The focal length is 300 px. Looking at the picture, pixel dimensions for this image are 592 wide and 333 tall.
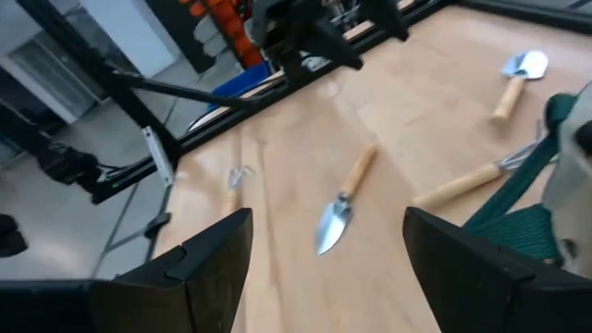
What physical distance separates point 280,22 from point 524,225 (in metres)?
0.24

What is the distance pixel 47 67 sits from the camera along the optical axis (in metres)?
4.60

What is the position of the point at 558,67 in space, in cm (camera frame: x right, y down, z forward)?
(33.4, -12.9, 37.9)

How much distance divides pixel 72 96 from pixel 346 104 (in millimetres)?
5818

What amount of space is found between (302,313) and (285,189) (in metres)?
0.20

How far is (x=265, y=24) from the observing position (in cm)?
26.1

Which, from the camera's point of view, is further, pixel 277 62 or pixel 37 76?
pixel 37 76

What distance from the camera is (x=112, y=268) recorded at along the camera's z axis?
2.15m

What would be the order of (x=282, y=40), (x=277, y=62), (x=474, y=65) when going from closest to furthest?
(x=282, y=40)
(x=474, y=65)
(x=277, y=62)

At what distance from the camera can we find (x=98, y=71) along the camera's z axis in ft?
2.03

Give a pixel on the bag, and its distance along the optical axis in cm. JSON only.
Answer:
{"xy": [555, 185], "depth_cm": 14.2}

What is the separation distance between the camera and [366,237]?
339 millimetres

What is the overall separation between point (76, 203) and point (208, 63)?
2525 mm

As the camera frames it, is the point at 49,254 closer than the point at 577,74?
No

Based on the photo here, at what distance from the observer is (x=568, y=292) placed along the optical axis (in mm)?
48

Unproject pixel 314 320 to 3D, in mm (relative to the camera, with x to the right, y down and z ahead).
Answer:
(17, 153, 299)

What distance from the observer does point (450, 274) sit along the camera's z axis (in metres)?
0.08

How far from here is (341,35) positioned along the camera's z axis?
0.27 m
